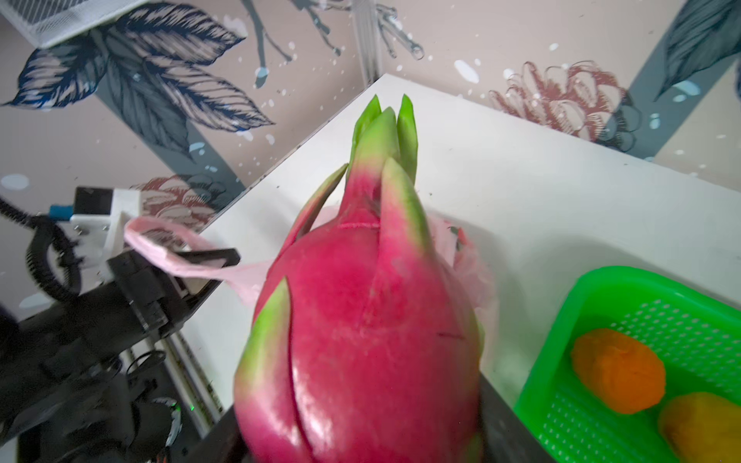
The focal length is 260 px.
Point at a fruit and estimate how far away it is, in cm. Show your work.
Pixel: (618, 369)
Opposite edges: (595, 395), (642, 343)
Size in the image = √((642 - 595)² + (395 - 343)²) = 70 px
Physical size ≈ 6.7 cm
Distance = focal length × physical size / size in the image = 260 × 6.7 / 70 = 24.9 cm
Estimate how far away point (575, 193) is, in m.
0.435
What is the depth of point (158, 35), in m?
0.403
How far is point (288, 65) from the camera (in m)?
0.575
